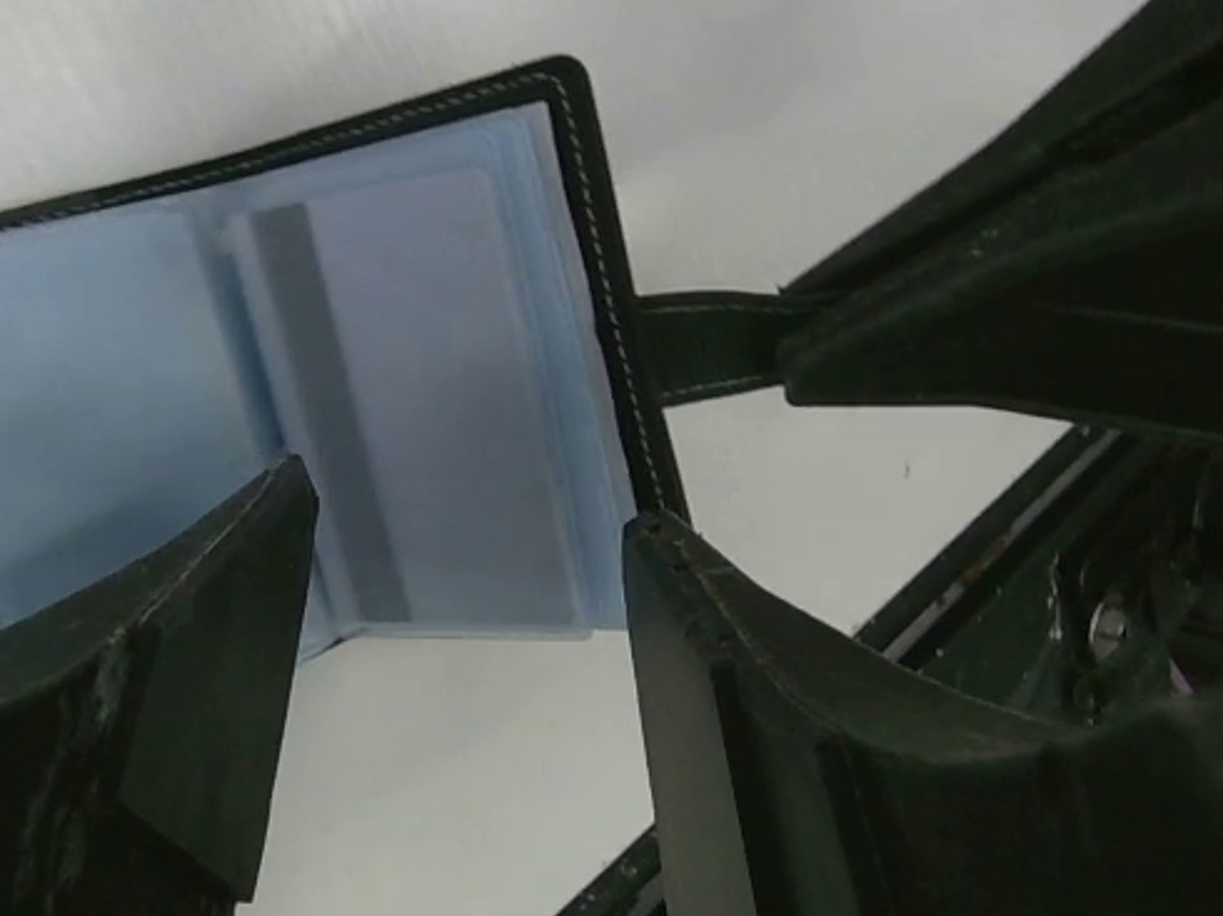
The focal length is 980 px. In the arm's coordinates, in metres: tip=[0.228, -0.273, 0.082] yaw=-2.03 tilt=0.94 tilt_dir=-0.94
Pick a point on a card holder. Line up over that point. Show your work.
Card holder: pixel (21, 393)
Spot straight below the gripper: (351, 496)
Error right in the image: about -0.056 m
Error up in the image: about 0.021 m
Image right, in the arm's axes = (cos(yaw), sin(yaw)) = (cos(-2.03), sin(-2.03)) = (-0.443, -0.896)
Image up, in the arm's axes = (-sin(yaw), cos(yaw)) = (0.896, -0.443)
Move = error right * image right + error up * image up = -0.056 * (-0.443, -0.896) + 0.021 * (0.896, -0.443) = (0.044, 0.041) m
New position = tip + move = (0.228, -0.273) + (0.044, 0.041) = (0.272, -0.232) m
Distance to move = sqrt(0.044^2 + 0.041^2) = 0.060 m
Already lined up (within 0.02 m)? 0.060 >= 0.02, so no
